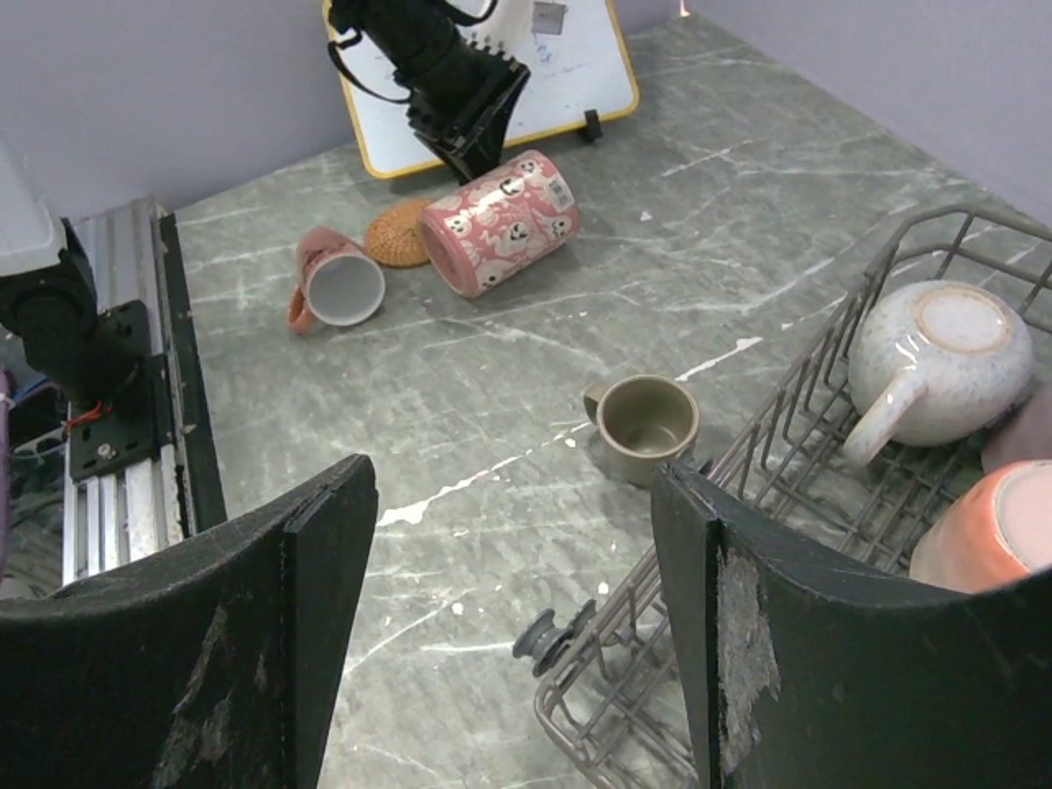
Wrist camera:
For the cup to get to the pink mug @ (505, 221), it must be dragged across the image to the right.
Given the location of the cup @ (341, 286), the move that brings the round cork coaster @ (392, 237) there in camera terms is 2.5cm to the left, 6.2cm down and 8.3cm back.
